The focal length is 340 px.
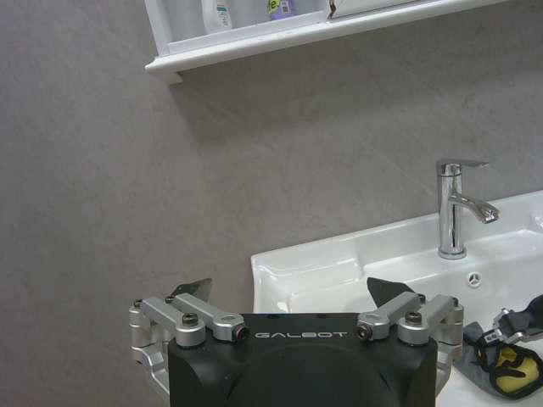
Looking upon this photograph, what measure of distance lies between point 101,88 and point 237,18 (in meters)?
0.284

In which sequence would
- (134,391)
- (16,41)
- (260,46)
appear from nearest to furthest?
(260,46) < (16,41) < (134,391)

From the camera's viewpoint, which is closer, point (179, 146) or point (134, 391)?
point (179, 146)

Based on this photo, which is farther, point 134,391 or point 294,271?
point 134,391

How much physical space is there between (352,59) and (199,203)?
15.98 inches

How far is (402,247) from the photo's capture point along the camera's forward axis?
0.691m

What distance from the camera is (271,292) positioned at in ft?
2.039

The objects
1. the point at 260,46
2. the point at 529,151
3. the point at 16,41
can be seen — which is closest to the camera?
the point at 260,46

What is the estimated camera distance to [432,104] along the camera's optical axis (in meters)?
0.661

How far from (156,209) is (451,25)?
673mm

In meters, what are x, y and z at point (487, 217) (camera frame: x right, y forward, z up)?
(0.338, 0.523, -0.015)

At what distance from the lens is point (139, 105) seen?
24.81 inches

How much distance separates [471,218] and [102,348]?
84.3cm

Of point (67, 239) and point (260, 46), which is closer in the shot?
point (260, 46)

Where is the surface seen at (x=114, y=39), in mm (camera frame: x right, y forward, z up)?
(-287, 604, 307)

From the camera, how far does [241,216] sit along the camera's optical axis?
0.687m

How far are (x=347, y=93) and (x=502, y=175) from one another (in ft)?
1.243

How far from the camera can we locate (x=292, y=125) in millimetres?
653

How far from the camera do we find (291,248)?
696 mm

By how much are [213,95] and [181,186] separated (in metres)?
0.188

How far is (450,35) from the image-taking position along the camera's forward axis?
2.079ft

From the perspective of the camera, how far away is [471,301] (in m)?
0.607

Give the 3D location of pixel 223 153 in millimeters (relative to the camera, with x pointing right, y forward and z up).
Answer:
(-95, 657, 106)
